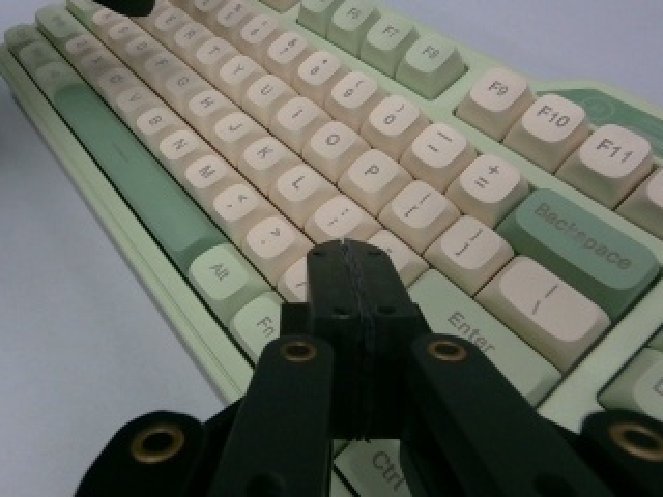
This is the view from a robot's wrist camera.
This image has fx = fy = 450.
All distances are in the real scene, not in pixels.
Input: What's the distance between the spot at pixel x=508, y=299 and the spot at pixel x=417, y=348?
Output: Roughly 59 mm
Input: is the spot at pixel x=199, y=216 closer than 74 mm to the camera
Output: No
Input: Could you estimate how far the spot at pixel x=508, y=299 is from the camera?
Output: Roughly 117 mm
Input: What depth does the camera see the spot at pixel x=247, y=338 at?
Output: Roughly 122 mm
Input: The spot at pixel x=448, y=154 and the spot at pixel x=114, y=131: which of them is farther from the lens?
Output: The spot at pixel x=114, y=131
